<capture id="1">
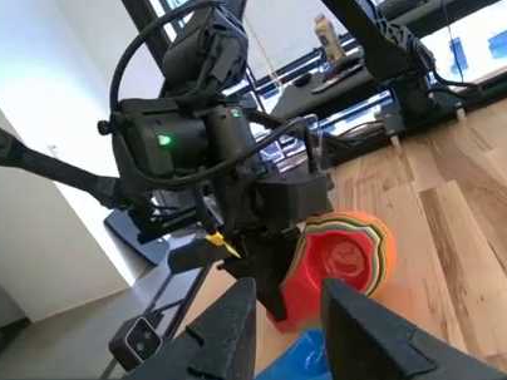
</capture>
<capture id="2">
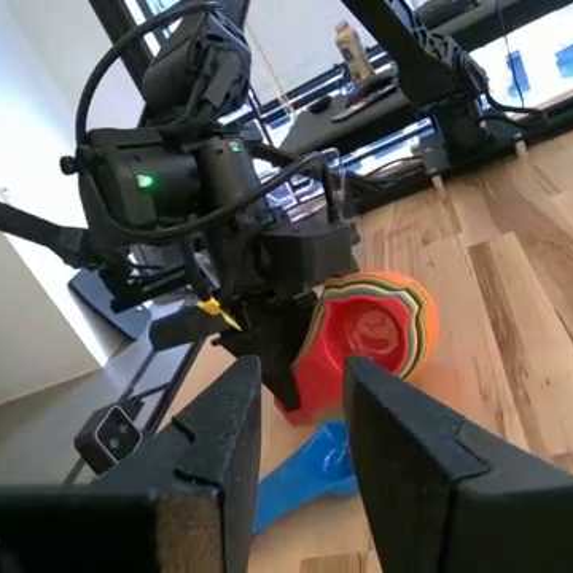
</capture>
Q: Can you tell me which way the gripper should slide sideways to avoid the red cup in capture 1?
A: Left.
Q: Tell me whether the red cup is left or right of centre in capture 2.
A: Right.
